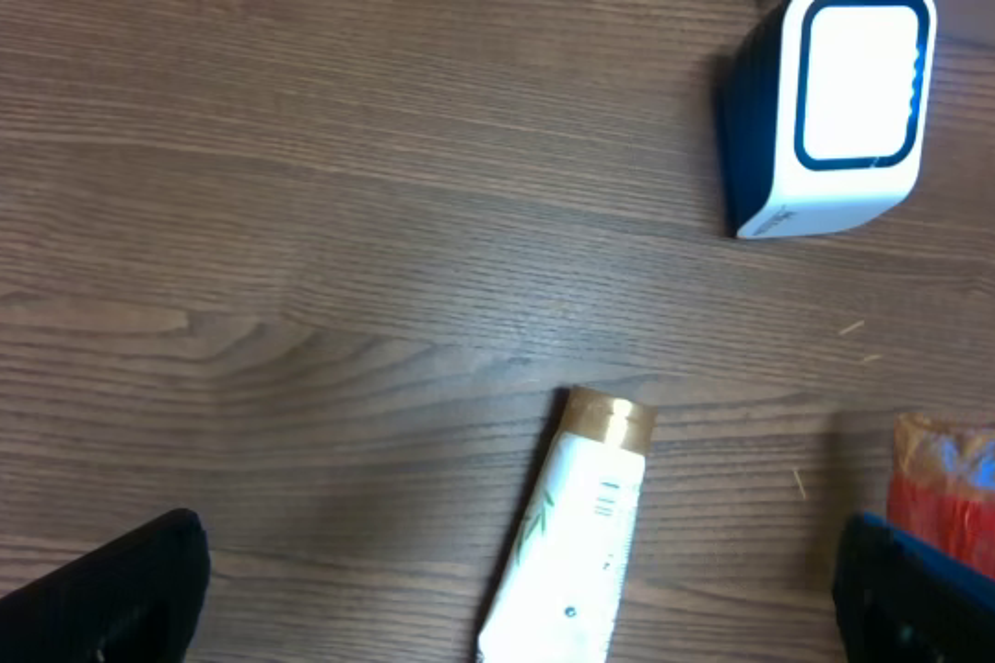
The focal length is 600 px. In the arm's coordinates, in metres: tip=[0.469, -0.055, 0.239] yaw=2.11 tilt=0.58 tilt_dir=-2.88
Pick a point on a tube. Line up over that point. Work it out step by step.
Tube: at (557, 599)
Where the gripper would land: (434, 438)
Gap right in the image ≈ 0.061 m
Gap up in the image ≈ -0.077 m
Image right, in the arm's axes = (cos(yaw), sin(yaw)) = (cos(2.11), sin(2.11)) = (-0.513, 0.858)
Image up, in the arm's axes = (-sin(yaw), cos(yaw)) = (-0.858, -0.513)
Move = gap right × image right + gap up × image up = 0.061 × (-0.513, 0.858) + (-0.077) × (-0.858, -0.513) = (0.035, 0.092) m
Target = tip + move = (0.469, -0.055) + (0.035, 0.092) = (0.504, 0.037) m
Length of the move = √(0.035² + 0.092²) = 0.098 m
Lined up already (within 0.02 m)? 0.098 ≥ 0.02, so no
